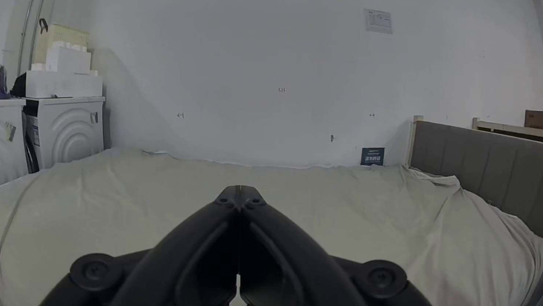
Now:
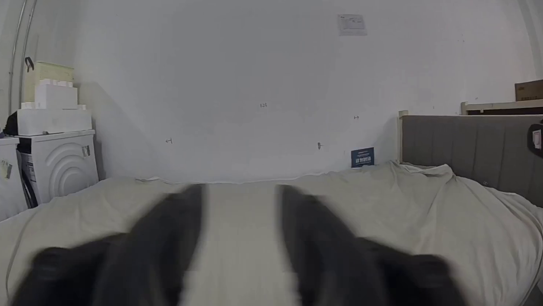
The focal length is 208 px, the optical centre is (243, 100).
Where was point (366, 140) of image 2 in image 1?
[378, 139]
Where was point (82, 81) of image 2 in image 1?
[96, 47]
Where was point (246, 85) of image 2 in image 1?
[267, 67]
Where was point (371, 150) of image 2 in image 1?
[382, 150]
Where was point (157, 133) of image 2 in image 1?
[169, 106]
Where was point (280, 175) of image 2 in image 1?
[289, 163]
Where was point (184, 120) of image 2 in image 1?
[199, 95]
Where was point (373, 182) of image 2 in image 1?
[382, 182]
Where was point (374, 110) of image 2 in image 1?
[391, 110]
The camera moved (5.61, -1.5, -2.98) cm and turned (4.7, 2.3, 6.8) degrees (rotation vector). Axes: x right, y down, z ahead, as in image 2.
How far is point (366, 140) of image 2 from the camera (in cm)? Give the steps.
Match in image 1: (378, 139)
Lens distortion: too large to triangulate
Depth ≈ 121.8 cm
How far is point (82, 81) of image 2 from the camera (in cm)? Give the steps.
Match in image 1: (96, 47)
Lens distortion: too large to triangulate
Depth ≈ 142.0 cm
